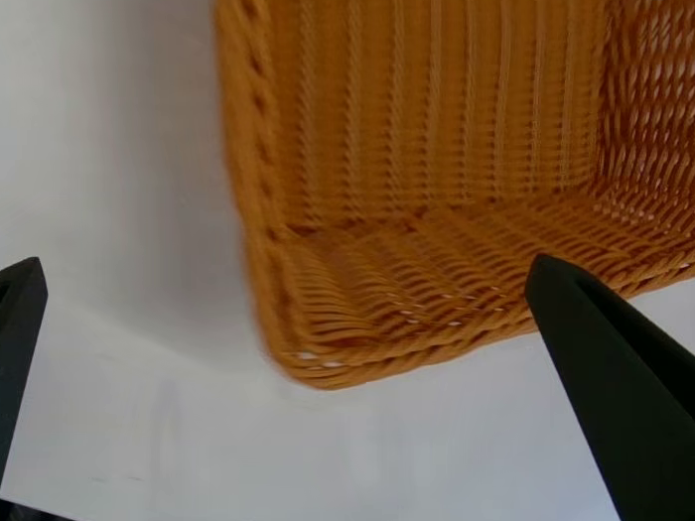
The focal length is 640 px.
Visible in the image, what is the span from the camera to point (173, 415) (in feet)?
0.92

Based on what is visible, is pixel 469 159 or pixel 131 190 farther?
pixel 469 159

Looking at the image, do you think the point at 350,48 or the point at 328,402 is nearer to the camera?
the point at 350,48

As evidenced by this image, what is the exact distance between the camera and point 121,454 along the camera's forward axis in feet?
0.88

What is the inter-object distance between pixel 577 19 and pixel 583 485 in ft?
1.04

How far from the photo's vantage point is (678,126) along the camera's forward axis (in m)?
0.36

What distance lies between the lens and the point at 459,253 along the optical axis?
30.8 centimetres

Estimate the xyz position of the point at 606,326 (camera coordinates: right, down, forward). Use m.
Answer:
(0.038, 0.010, 0.103)

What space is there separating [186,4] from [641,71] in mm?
250

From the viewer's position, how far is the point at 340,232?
0.31 metres

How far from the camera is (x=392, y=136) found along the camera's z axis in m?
0.32

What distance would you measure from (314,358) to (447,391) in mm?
177

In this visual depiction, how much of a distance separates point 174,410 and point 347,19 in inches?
7.49

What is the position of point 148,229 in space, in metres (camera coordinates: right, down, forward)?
(-0.083, -0.013, 0.257)

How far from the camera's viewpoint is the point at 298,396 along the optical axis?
32.0 cm

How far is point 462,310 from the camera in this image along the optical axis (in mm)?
267

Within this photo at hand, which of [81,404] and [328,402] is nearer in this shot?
[81,404]
